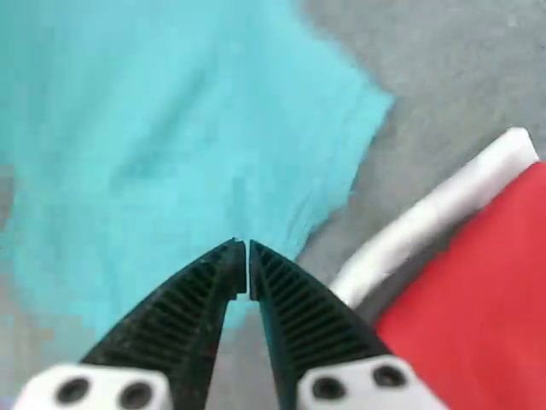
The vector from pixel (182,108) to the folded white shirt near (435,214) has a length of 0.157 meters.
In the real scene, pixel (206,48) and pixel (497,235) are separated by 0.180 meters, point to point.
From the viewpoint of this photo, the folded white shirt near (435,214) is 0.230 meters away.
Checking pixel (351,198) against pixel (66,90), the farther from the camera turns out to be pixel (351,198).
